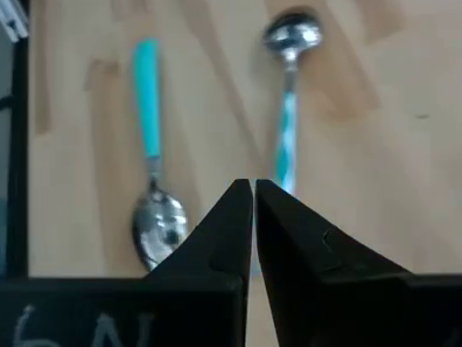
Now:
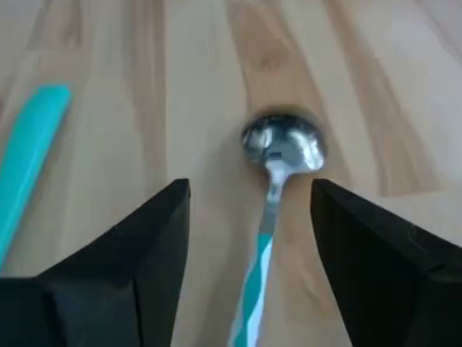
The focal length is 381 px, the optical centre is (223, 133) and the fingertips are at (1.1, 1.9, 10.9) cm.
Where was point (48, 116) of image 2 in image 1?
[149, 65]
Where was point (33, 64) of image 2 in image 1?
[124, 32]
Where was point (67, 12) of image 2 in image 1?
out of view
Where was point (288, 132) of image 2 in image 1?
[295, 27]
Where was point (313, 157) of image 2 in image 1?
[314, 37]
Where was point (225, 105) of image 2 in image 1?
[252, 17]
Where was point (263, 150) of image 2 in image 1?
[279, 42]
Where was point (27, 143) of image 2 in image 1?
[145, 82]
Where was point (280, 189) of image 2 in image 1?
[295, 63]
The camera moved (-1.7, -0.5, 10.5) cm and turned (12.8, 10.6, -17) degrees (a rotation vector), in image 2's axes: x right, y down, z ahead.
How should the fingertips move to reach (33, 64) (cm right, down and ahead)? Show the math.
Same point in image 1: (124, 32)
Lens distortion: small
Without the rotation = (124, 32) rotated by (-12.8, -10.6, 17) degrees = (74, 80)
Shift in x = 74 - 33 = 41 px
Pixels from centre = 74 - 223 = -149 px
Depth = (focal length × move right - pixels from centre × move ahead) / shift = (381 × (-1.7) - (-149) × 10.5) / 41 = (-647.7 - (-1564.5)) / 41 = 916.8 / 41 = 22.4 cm
Right of the camera = (x - centre x) × depth / focal length = (33 - 223) × 22.4 / 381 = -11.2 cm
Down from the camera = (y - centre y) × depth / focal length = (64 - 133) × 22.4 / 381 = -4.1 cm
From the fingertips = (right, down, depth) - fingertips = (-11.2, -4.1, 22.4) - (1.1, 1.9, 10.9) = (-12.3, -6.0, 11.5) cm
Is that point where the fingertips would close? no
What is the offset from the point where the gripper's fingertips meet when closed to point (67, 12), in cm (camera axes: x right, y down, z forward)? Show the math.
Same point in image 1: out of view, so can't triangulate
Depth ≈ 25.8 cm
Right of the camera ≈ -10.7 cm
Down from the camera ≈ -8.3 cm
From the fingertips = (right, down, depth) - fingertips = (-10.7, -8.3, 25.8) - (1.1, 1.9, 10.9) = (-11.8, -10.2, 14.9) cm
Is that point where the fingertips would close? no
